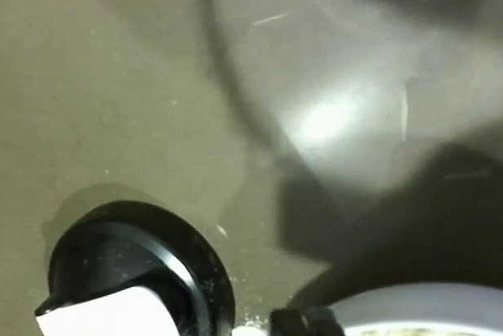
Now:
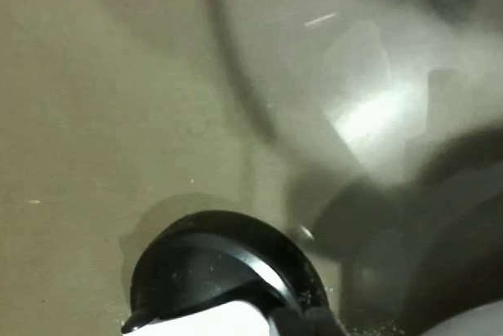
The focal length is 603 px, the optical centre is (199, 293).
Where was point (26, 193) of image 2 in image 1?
out of view
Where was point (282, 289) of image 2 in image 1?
[186, 277]
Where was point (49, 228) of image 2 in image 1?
out of view
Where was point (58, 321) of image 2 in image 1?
out of view
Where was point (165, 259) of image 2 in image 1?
[79, 246]
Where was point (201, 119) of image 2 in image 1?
[115, 112]
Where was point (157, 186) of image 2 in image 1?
[75, 176]
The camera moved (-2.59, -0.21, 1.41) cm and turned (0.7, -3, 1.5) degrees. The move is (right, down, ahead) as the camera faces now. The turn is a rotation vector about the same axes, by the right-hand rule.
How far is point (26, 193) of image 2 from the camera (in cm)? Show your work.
Same point in image 1: out of view, so can't triangulate
Depth ≈ 32.2 cm
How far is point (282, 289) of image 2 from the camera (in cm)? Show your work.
Same point in image 1: (186, 277)
Lens distortion: small
Without the rotation = (186, 277) rotated by (-0.7, 3, -1.5) degrees = (217, 284)
Parallax in x = 217 − 282 = -65 px
Pixels from centre = 217 − 199 = 18 px
Depth = (focal length × move right − pixels from centre × move ahead) / parallax = (603 × (-2.59) − 18 × 1.41) / (-65) = (-1561.77 − 25.38) / (-65) = -1587.15 / (-65) = 24.4 cm
